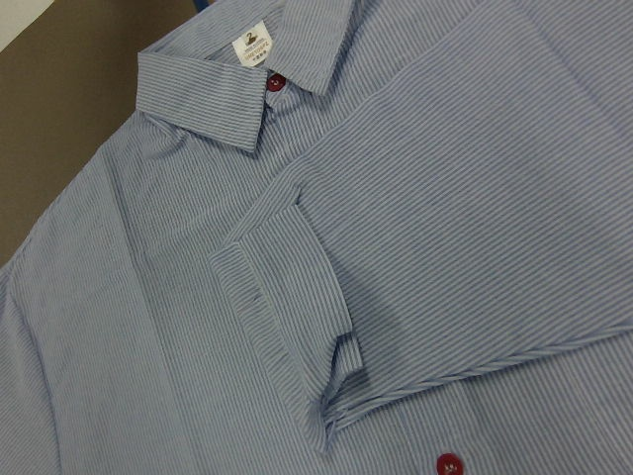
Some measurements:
Compute the depth difference, the surface at 188,73 minus the surface at 327,399. Use mm. No need to be exact. Leave out the unit.
62
what is distance between the surface at 37,101 and the surface at 35,201
Use mm. No need to be exact. Leave out the unit.
85
Is the distance from the camera to the surface at 37,101 smaller than the distance from the camera to the surface at 338,128? Write 1 for yes and 0 for no.
0
Which one is farther, camera-wise: the surface at 35,201 or the surface at 281,50?
surface at 35,201
distance from camera to the surface at 295,341, in mm? No need to be exact. Leave out the unit.
252
